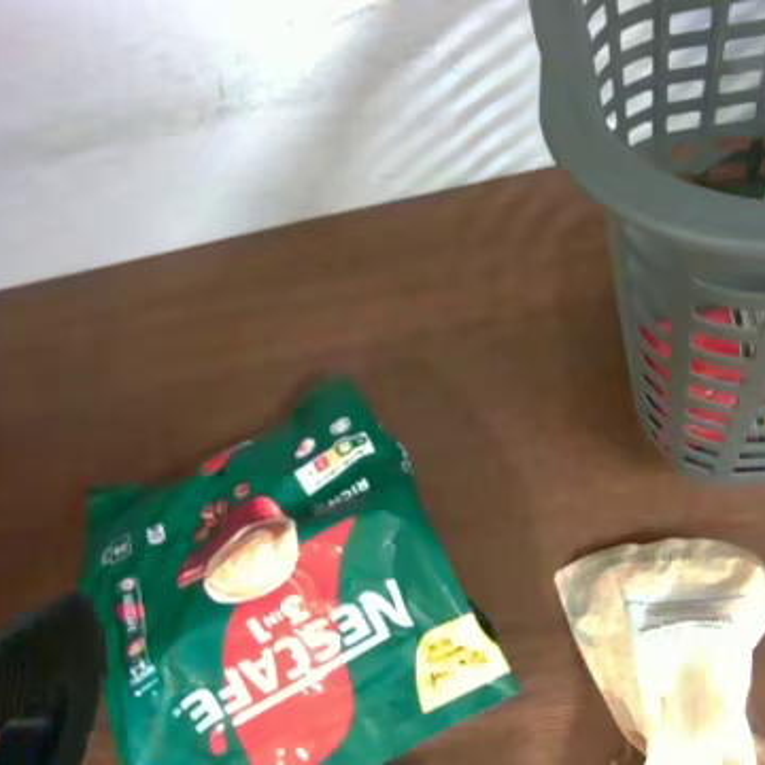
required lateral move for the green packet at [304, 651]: Left.
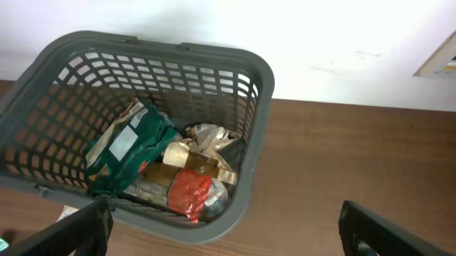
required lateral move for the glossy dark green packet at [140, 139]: Left.
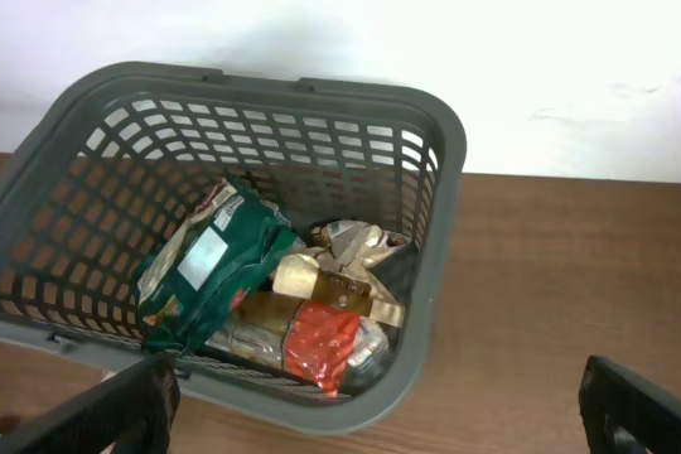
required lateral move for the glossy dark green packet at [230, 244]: Left.
